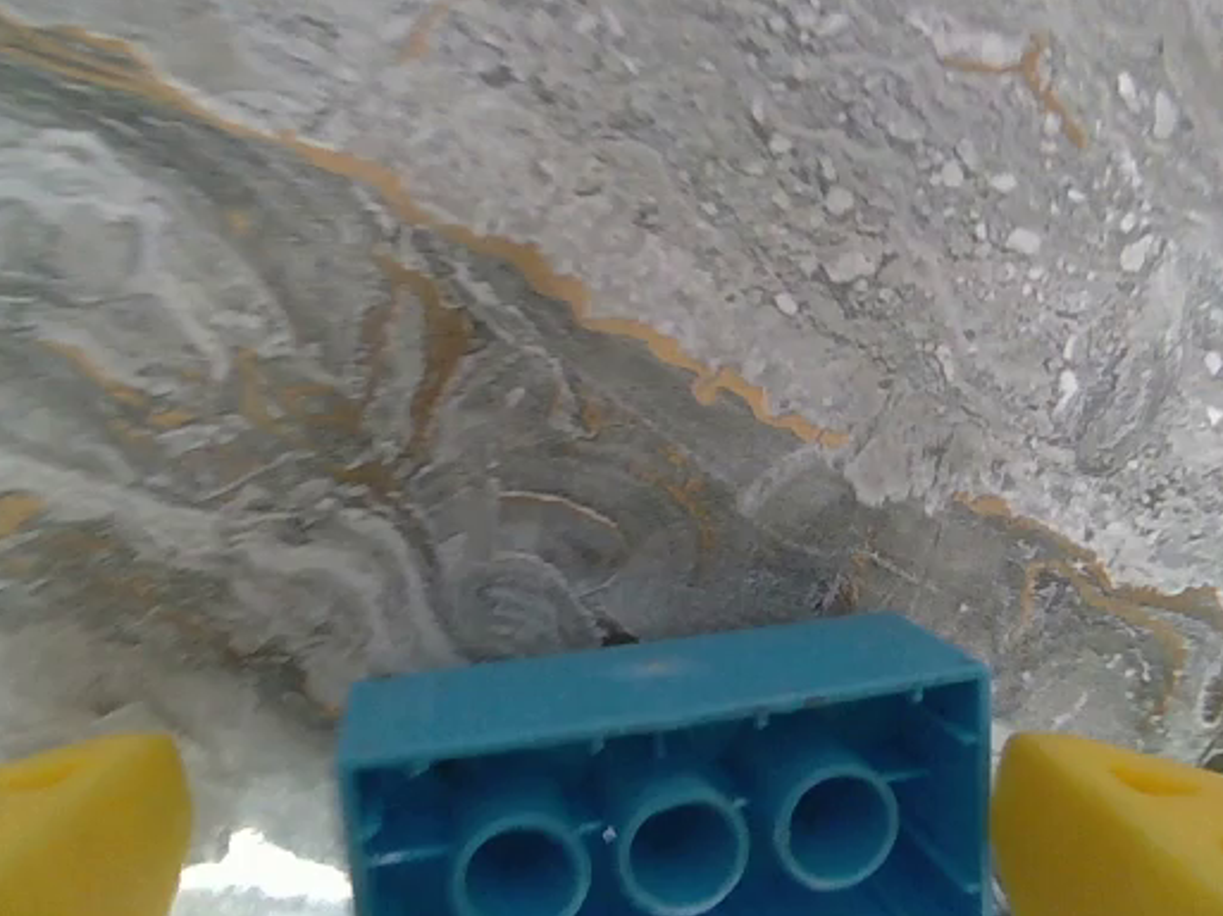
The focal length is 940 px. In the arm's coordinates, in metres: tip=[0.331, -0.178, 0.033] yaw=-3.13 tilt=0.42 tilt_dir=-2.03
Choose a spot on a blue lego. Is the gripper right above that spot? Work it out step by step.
Blue lego: pixel (730, 814)
Going straight down, the gripper lands at: (587, 787)
Offset right in the image ≈ 0.013 m
Offset up in the image ≈ -0.001 m
Image right, in the arm's axes = (cos(yaw), sin(yaw)) = (cos(-3.13), sin(-3.13)) = (-1.000, -0.012)
Image up, in the arm's axes = (-sin(yaw), cos(yaw)) = (0.012, -1.000)
Move = offset right × image right + offset up × image up = 0.013 × (-1.000, -0.012) + (-0.001) × (0.012, -1.000) = (-0.013, 0.001) m
Goal = tip + move = (0.331, -0.178) + (-0.013, 0.001) = (0.318, -0.177) m
Distance to move = √((-0.013)² + 0.001²) = 0.013 m
Lined up (within 0.02 m)? 0.013 < 0.02, so yes
